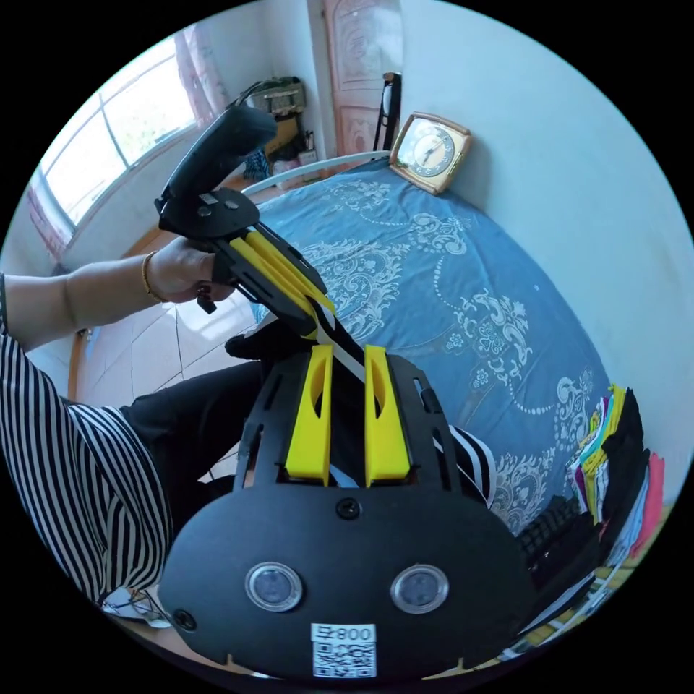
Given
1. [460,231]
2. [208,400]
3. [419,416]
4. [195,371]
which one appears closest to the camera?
[419,416]

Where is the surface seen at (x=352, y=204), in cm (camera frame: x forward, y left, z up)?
(56.4, -1.1, 48.5)

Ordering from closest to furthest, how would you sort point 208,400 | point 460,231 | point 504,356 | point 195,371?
point 208,400 → point 504,356 → point 460,231 → point 195,371

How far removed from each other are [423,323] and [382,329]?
0.325 ft

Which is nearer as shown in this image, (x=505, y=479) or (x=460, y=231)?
(x=505, y=479)

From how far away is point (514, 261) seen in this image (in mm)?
486

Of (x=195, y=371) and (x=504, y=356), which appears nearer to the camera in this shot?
(x=504, y=356)

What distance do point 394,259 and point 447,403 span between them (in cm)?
37.5

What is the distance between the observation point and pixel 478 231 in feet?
1.71

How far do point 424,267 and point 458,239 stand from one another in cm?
18.8

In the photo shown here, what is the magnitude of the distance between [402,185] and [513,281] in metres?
0.53

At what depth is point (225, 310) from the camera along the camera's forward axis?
105.4 cm

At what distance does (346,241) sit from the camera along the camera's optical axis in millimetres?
513

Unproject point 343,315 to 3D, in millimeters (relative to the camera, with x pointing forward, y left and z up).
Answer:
(443, 13, 82)

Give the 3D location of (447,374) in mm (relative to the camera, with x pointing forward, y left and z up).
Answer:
(402, -212, -46)

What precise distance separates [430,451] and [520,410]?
0.50 m

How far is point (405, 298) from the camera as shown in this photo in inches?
17.98

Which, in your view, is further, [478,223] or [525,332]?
[478,223]

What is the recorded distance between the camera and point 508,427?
35.9cm

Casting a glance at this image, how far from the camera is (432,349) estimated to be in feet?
1.37

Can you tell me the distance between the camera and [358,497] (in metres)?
0.05

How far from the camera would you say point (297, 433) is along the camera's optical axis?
0.07 metres

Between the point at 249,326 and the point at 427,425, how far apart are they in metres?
1.12
